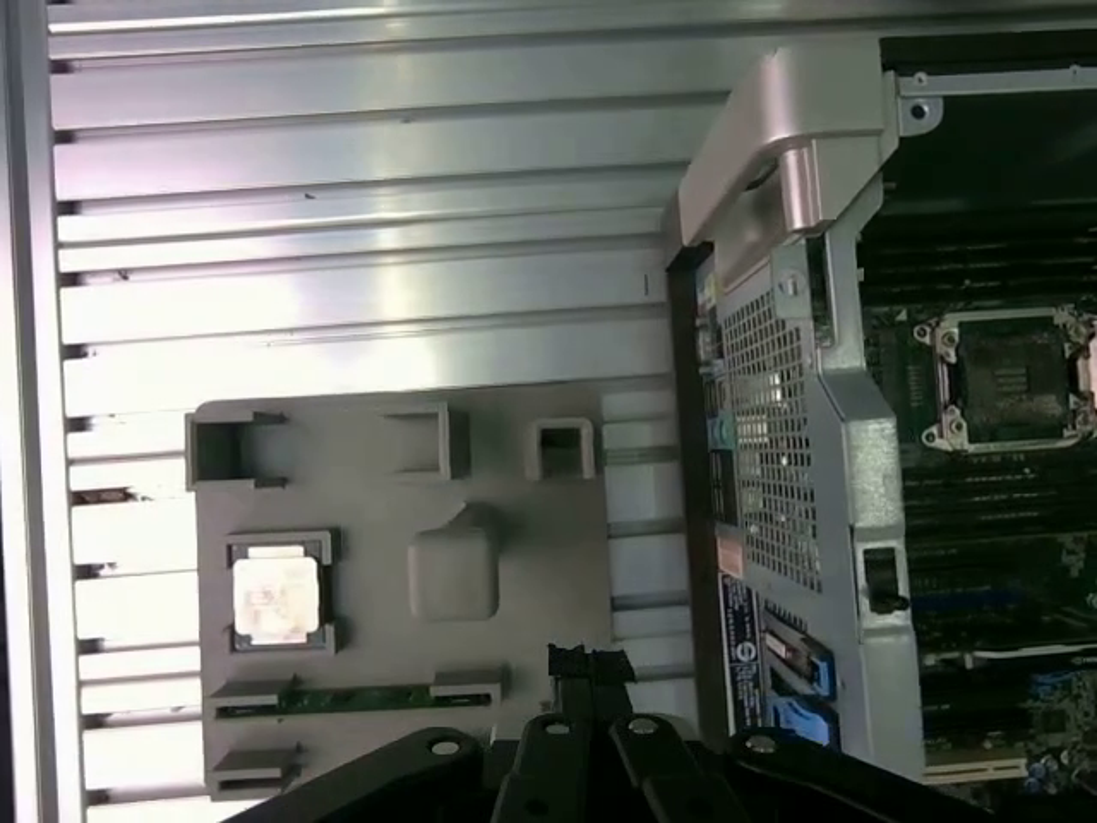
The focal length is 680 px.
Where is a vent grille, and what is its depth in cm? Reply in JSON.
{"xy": [767, 369], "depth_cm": 26.6}
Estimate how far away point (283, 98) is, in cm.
37.4
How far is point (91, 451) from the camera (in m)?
0.364
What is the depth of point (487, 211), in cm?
37.5
